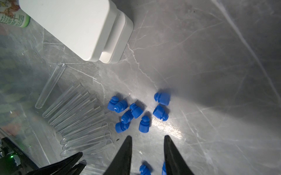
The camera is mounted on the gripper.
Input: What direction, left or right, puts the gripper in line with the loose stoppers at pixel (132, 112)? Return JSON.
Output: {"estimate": "left"}
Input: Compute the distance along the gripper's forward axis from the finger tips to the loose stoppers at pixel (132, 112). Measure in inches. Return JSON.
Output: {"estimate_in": 2.1}
